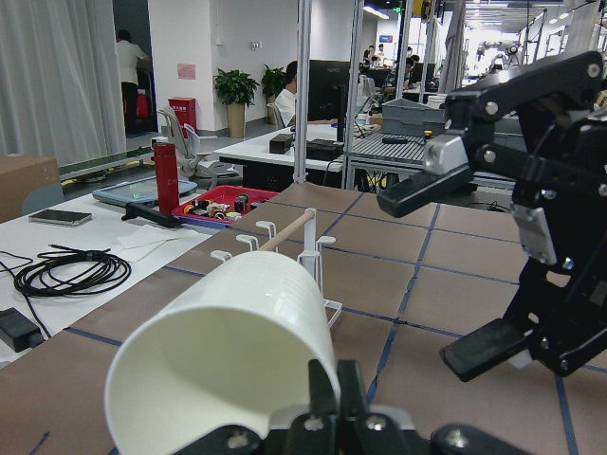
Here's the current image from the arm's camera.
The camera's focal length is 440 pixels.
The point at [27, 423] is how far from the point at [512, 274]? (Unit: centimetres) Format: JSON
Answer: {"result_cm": 87.9}
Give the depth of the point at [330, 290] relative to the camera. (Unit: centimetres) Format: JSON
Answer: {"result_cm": 83.9}
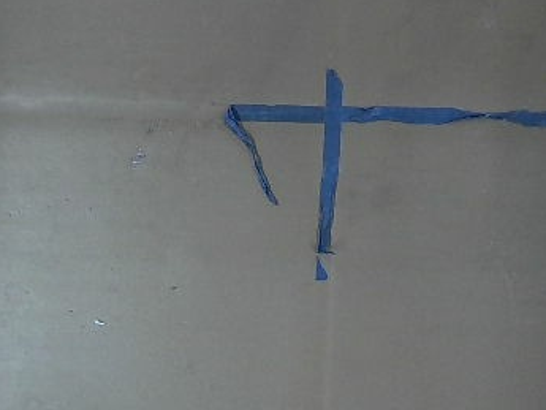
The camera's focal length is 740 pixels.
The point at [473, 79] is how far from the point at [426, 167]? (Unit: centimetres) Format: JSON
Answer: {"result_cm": 5.8}
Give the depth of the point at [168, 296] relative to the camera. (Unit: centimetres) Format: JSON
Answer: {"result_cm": 45.9}
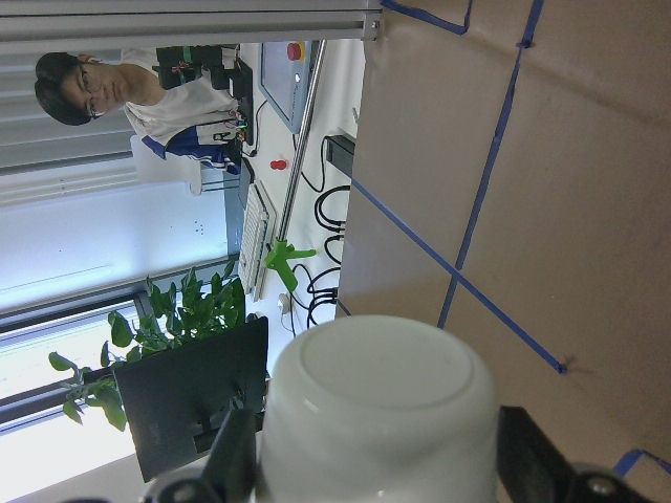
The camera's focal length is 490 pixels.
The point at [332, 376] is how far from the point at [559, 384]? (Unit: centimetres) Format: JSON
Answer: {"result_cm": 41.6}
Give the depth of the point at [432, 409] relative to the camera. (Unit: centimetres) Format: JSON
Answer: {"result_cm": 11.8}
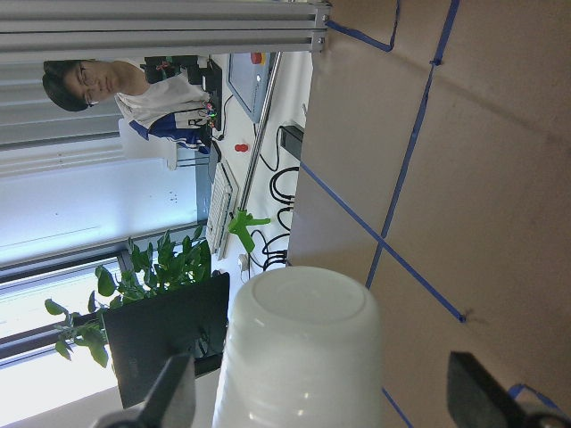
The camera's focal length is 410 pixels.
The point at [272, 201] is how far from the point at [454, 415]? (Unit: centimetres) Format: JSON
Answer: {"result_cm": 93.1}
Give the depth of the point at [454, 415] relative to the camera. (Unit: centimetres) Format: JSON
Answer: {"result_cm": 13.9}
